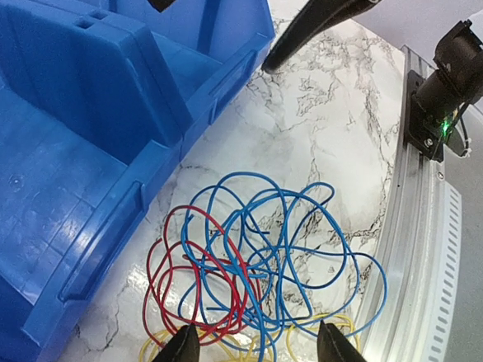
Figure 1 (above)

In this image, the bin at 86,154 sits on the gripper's left.
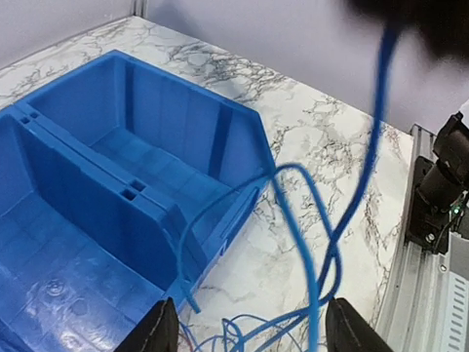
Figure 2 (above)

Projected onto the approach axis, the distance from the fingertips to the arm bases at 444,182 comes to 28.4cm.
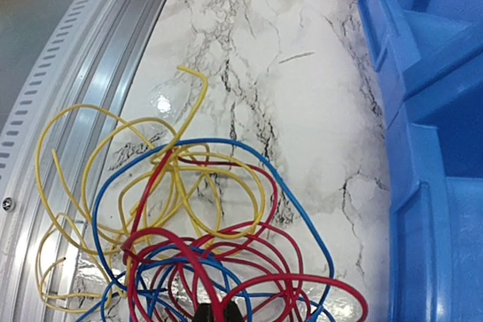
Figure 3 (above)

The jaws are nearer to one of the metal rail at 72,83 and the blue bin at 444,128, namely the blue bin.
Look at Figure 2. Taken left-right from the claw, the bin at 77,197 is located 15.3cm to the left.
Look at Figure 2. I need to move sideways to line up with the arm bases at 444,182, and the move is 27.2cm to the right.
